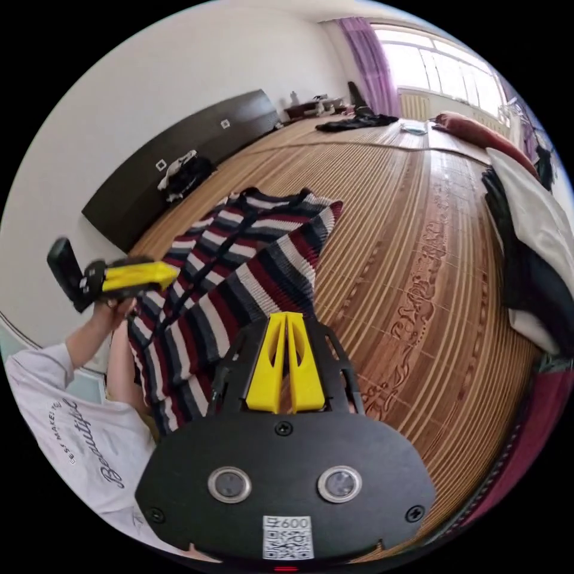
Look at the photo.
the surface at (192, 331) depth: 13.3 inches
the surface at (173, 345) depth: 13.5 inches
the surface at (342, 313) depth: 10.0 inches
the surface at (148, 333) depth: 16.0 inches
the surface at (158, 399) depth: 11.1 inches
